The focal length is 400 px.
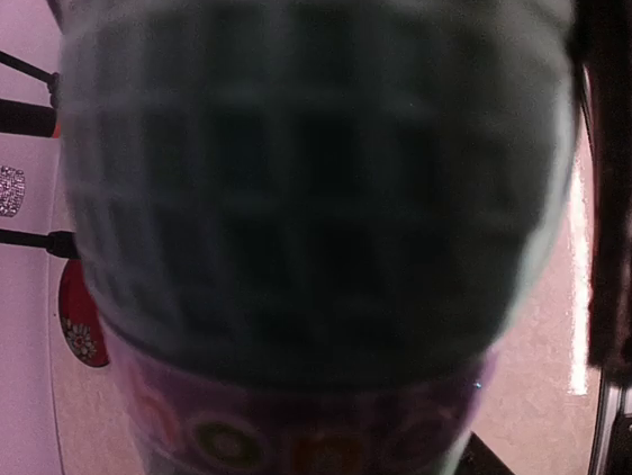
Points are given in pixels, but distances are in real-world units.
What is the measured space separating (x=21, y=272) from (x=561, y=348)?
696 millimetres

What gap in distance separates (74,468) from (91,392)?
0.165 meters

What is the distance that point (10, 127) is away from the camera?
0.309 meters

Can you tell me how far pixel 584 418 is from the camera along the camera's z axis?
0.842 feet

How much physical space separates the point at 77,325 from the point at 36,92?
386 mm

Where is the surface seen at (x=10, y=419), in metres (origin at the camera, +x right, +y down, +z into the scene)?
(-0.473, 0.278, 0.441)

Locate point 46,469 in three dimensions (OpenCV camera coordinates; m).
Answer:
(-0.458, 0.391, 0.483)

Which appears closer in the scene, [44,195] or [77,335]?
[77,335]

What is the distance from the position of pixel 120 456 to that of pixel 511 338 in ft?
1.619

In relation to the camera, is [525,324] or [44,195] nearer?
[525,324]

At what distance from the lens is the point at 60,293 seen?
0.476m

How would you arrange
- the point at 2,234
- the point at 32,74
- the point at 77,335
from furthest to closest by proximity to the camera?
the point at 32,74, the point at 77,335, the point at 2,234

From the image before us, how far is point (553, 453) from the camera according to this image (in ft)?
0.859

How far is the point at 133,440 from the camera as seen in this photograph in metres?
0.428

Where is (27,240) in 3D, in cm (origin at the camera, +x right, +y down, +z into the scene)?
(-23.9, 0.2, 26.9)

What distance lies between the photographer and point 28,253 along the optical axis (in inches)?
20.17

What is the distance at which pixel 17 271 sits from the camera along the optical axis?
1.608 ft

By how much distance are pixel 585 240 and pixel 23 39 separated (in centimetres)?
80.1

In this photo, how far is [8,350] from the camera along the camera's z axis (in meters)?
0.461

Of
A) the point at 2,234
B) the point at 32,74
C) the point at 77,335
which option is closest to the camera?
the point at 2,234

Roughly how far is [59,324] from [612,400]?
2.246ft

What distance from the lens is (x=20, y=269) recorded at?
0.496 m

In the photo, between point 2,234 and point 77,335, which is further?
point 77,335
